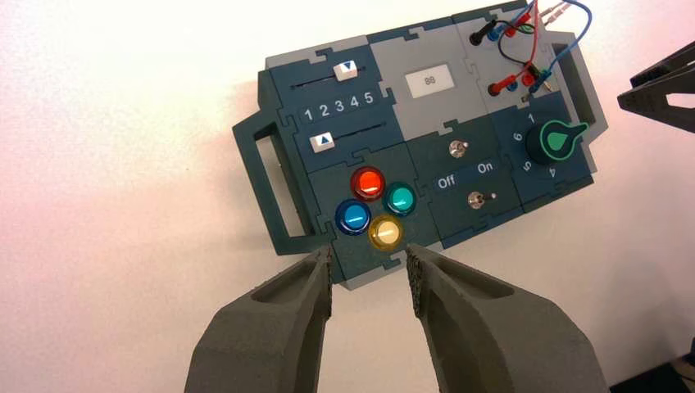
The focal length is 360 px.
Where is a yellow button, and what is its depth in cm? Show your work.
Position in the image: (384, 233)
Endpoints: (386, 214), (386, 250)
Size in the image = 250 - 214 = 36 px
True size: about 3.3 cm
Distance from the camera = focal length * true size / size in the image = 360 * 3.3 / 36 = 33.0 cm
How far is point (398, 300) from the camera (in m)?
0.40
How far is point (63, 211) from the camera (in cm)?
32.3
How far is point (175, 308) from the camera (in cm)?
34.2
